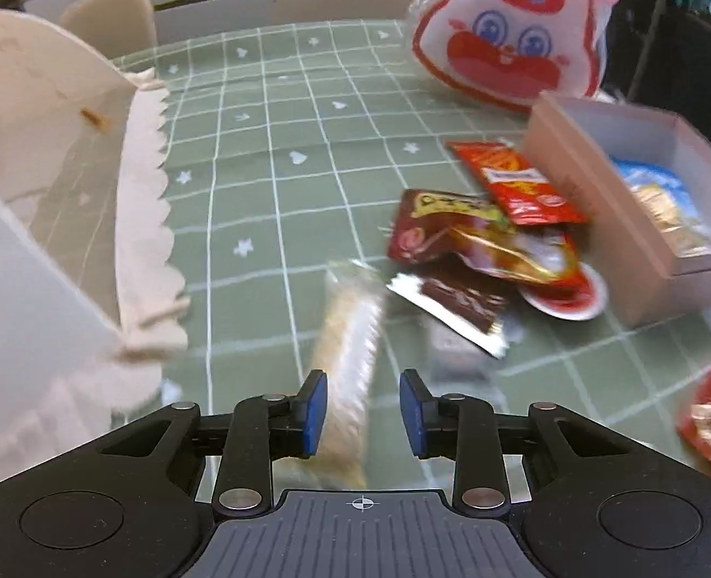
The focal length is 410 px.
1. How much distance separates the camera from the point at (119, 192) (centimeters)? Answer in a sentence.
In camera coordinates, the point at (119, 192) has a depth of 29.1 cm.
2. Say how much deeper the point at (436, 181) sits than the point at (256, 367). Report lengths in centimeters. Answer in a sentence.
The extra depth of the point at (436, 181) over the point at (256, 367) is 10.4 cm.
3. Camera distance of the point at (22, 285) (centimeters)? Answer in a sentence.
Along the camera's viewing axis, the point at (22, 285) is 16.6 cm out.
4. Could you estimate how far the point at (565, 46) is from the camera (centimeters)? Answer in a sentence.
The point at (565, 46) lies at roughly 32.7 cm from the camera.
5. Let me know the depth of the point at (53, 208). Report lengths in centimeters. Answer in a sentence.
The distance between the lens and the point at (53, 208) is 30.0 cm.
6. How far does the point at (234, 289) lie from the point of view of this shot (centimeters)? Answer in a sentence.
The point at (234, 289) has a depth from the camera of 24.9 cm.
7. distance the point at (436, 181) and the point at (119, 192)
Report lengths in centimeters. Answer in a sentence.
The Euclidean distance from the point at (436, 181) to the point at (119, 192) measures 26.0 cm.
